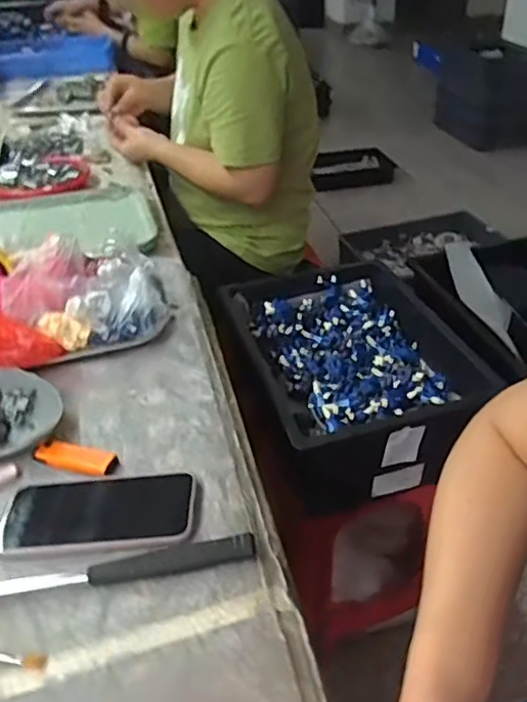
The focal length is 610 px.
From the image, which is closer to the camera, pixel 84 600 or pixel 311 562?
pixel 84 600

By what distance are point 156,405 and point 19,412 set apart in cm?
13.6

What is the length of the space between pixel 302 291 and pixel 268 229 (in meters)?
0.231

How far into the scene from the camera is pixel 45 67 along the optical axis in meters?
1.963

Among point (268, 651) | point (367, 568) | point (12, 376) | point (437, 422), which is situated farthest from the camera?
point (367, 568)

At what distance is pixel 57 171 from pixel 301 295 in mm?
482

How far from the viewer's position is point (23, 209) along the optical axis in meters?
1.104

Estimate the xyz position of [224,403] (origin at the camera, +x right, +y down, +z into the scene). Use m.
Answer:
(-0.038, 0.059, 0.665)

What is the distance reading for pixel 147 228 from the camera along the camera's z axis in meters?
1.001

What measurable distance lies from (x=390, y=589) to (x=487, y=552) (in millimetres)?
791

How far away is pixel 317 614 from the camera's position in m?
1.050

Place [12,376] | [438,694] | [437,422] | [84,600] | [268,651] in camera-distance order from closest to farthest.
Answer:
[438,694], [268,651], [84,600], [12,376], [437,422]

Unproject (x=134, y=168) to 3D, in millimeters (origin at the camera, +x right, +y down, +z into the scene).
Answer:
(-240, -348, 1258)

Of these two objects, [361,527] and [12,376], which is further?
[361,527]

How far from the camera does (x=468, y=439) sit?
365 mm

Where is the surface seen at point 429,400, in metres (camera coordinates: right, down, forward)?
(0.245, 0.074, 0.865)

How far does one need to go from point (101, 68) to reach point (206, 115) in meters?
0.891

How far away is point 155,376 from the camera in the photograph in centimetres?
69.8

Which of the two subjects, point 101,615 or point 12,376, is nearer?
point 101,615

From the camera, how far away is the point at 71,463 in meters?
0.597

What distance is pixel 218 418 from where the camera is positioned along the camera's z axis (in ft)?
2.083

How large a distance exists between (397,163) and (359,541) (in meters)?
2.121

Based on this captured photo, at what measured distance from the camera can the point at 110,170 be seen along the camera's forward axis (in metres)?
1.249
